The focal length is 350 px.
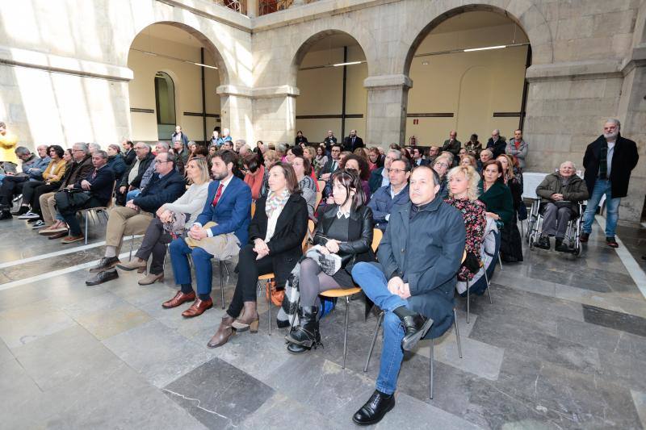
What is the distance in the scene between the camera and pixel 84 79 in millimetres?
8328

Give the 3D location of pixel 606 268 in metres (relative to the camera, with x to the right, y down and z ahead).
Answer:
(3.24, 0.61, 4.03)

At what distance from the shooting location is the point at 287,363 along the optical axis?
2258mm

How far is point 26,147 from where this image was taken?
24.6 ft

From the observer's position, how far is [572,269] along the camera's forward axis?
13.0ft

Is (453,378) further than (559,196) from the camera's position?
No

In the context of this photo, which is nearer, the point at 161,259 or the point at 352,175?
the point at 352,175

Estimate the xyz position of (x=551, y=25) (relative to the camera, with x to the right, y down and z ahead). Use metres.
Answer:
(4.73, -3.93, 7.30)

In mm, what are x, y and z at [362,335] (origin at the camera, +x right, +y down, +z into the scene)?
(296, 891, 2609)

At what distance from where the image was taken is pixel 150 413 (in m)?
1.82

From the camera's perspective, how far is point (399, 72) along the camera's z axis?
9234 millimetres

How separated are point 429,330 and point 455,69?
44.9 ft

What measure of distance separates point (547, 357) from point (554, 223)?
108 inches

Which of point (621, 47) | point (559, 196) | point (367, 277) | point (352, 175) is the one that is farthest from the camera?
point (621, 47)

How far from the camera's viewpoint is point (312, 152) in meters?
6.74

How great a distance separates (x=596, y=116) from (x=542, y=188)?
3781mm

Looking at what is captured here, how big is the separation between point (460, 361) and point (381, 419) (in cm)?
78

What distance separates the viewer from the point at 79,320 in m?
2.74

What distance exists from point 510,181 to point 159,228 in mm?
4118

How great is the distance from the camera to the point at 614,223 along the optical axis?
4992mm

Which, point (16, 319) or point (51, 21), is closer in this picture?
point (16, 319)

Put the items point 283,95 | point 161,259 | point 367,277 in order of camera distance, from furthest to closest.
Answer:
1. point 283,95
2. point 161,259
3. point 367,277

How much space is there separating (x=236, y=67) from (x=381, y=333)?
1104 centimetres
